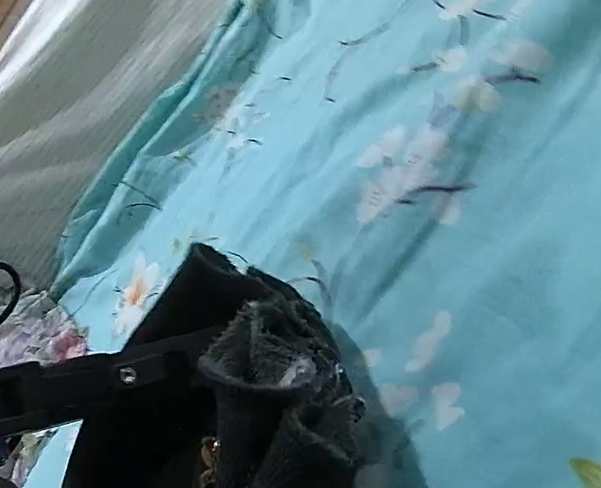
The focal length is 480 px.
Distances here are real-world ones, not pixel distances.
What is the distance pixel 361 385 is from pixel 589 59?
128 mm

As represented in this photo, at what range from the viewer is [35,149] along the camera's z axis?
1.906ft

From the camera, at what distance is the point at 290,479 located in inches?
3.62

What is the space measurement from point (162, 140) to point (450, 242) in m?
0.483

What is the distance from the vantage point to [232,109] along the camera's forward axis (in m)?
0.527

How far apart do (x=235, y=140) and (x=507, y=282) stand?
32.0 centimetres

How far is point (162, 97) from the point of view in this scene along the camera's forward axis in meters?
0.584

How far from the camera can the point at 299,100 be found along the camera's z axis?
1.097 ft

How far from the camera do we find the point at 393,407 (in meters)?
0.123

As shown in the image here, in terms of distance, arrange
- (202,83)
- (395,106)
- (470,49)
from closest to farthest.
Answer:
(470,49) < (395,106) < (202,83)

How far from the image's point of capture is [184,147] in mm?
554

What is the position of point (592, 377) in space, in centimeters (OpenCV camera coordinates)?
(6.1, 2.3, 8.2)

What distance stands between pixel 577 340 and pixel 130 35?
25.35 inches

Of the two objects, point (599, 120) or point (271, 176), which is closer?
point (599, 120)

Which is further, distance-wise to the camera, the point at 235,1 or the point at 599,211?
the point at 235,1

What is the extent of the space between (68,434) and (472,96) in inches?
19.58

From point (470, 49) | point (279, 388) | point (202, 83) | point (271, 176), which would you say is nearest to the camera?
point (279, 388)

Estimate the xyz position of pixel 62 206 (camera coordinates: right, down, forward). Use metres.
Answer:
(-0.330, -0.065, 0.612)

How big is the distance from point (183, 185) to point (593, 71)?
46.6 cm

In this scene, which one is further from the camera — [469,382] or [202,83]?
[202,83]

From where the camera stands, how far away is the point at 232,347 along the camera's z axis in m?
0.112

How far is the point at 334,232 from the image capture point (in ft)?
0.663

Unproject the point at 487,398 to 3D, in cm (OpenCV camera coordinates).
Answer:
(4.4, 3.4, 10.1)
